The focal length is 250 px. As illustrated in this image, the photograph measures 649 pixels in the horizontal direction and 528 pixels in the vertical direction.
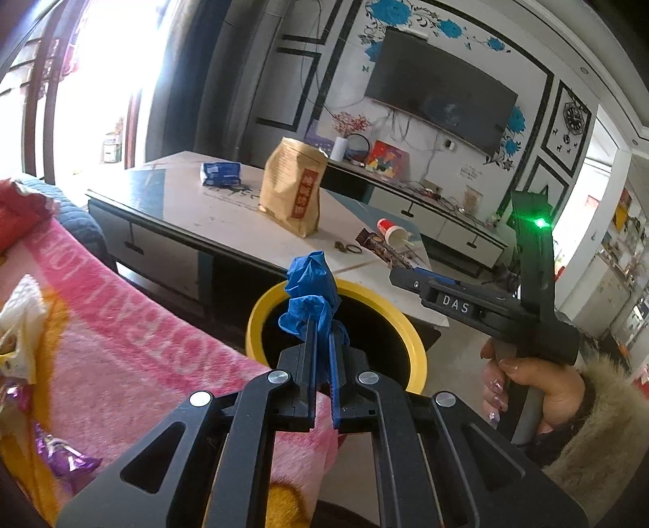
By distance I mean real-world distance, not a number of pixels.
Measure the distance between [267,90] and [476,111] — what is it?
186.4 centimetres

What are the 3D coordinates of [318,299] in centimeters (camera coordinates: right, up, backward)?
(-0.2, -1.6, -12.0)

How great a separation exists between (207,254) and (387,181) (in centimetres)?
155.5

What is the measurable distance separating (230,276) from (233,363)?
440 millimetres

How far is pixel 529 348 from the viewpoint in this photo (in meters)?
0.12

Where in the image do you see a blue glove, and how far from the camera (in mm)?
(310, 290), 125 mm

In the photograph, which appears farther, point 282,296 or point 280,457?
point 282,296

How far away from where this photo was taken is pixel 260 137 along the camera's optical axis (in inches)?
82.51

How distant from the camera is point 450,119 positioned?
163.7 cm

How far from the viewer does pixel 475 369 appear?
1.16 metres

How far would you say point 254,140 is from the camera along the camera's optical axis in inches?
83.06

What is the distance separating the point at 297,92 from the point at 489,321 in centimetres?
236.6

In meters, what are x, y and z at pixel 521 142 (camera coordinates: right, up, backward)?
(1.830, 1.156, -1.543)

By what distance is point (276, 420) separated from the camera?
64mm

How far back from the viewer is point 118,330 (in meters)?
0.18

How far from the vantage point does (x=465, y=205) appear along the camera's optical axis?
2015 mm

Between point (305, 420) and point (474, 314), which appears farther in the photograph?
point (474, 314)

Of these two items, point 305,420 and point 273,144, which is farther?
point 273,144
